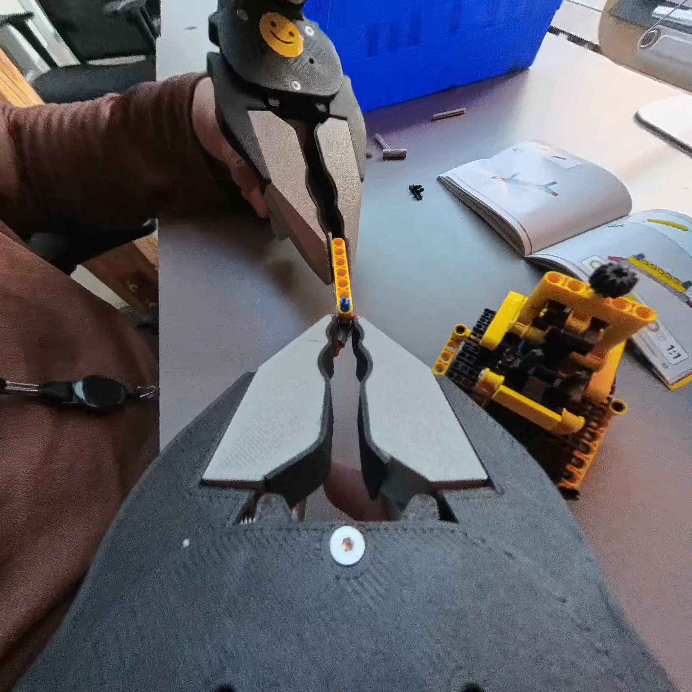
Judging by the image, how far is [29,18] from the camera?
1252mm

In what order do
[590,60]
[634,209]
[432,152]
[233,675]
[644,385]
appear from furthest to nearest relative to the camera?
[590,60], [432,152], [634,209], [644,385], [233,675]

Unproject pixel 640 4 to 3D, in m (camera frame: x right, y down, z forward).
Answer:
(0.239, -0.277, 0.236)

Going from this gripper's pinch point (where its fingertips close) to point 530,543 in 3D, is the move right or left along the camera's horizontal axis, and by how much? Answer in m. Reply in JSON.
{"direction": "right", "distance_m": 0.035}

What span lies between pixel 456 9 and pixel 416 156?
0.154 meters

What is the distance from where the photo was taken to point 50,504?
169mm

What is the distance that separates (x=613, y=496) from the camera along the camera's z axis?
0.140 meters

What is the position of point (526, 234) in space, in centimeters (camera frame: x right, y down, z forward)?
(13.5, -8.4, 21.7)

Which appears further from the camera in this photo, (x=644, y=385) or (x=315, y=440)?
(x=644, y=385)

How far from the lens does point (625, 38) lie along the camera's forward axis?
24.6cm

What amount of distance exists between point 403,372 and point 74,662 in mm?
87

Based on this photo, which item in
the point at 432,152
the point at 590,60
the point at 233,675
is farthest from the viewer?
the point at 590,60

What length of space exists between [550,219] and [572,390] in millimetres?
166

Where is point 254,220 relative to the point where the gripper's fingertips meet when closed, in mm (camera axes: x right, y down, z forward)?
(-85, -104, 120)

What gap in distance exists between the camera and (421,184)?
0.276 meters

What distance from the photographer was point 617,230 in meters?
0.207

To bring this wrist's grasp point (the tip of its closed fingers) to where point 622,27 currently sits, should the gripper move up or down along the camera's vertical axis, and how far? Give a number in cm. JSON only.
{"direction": "up", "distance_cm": 25.5}

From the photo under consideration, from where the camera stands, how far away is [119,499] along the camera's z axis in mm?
199

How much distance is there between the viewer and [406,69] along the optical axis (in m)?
0.328

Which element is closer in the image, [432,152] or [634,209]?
[634,209]

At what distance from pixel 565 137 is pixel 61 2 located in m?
2.243

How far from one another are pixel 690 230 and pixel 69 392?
0.435 m

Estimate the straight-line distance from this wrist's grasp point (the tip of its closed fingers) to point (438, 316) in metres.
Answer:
0.081

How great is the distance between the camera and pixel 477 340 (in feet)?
0.516

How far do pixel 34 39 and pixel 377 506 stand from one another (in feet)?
7.520

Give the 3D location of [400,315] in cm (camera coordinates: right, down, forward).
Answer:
(3.9, -2.2, 20.4)

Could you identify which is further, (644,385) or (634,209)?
(634,209)
